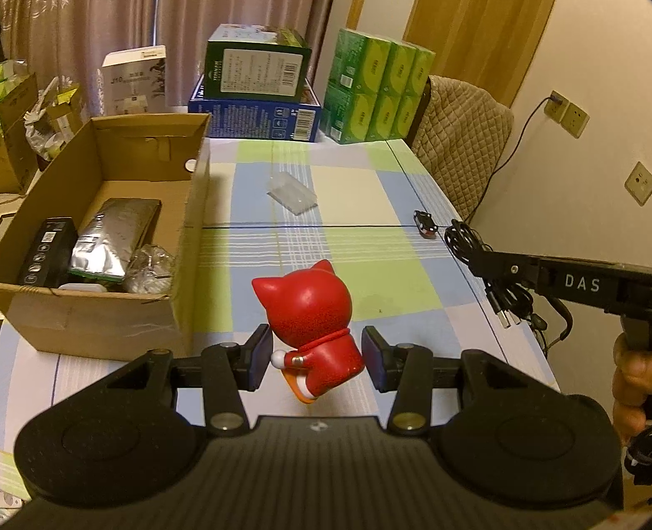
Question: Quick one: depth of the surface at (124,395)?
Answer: The surface at (124,395) sits about 60mm away.

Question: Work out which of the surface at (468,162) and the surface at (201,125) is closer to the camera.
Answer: The closer one is the surface at (201,125).

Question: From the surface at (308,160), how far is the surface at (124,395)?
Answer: I'd say 607mm.

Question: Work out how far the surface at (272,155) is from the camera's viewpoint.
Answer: It's about 599mm away.

